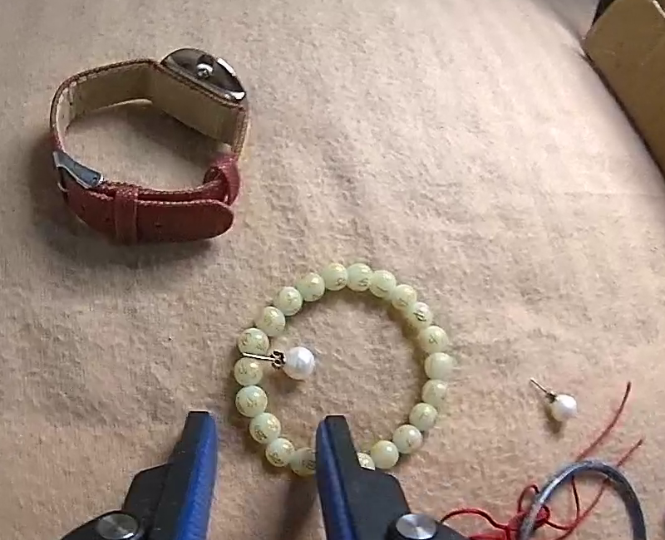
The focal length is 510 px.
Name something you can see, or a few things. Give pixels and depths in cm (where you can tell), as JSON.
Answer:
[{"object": "pale green bead bracelet", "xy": [426, 348]}, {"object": "pearl earring", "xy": [299, 359], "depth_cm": 13.1}, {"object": "brown-strapped watch", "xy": [146, 149], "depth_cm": 14.7}]

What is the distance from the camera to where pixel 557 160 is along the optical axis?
21.0 centimetres

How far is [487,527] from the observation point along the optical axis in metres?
0.132

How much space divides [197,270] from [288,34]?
0.110 m

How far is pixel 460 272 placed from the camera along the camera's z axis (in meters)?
0.165

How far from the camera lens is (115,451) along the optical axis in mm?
110

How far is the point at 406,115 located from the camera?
0.188 m

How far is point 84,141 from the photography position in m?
0.142

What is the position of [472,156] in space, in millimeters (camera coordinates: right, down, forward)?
(55, -44, 191)

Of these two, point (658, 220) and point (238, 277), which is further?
point (658, 220)

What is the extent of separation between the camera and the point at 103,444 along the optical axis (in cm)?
11.0

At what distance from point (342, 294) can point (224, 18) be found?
4.77 inches

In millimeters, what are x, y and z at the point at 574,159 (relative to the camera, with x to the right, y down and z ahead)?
(114, -51, 216)

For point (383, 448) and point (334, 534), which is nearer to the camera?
point (334, 534)

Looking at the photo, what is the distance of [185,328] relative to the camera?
5.07 inches

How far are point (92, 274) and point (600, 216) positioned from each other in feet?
0.661

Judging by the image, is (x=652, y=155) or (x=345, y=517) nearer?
(x=345, y=517)

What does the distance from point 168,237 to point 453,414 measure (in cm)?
9.6
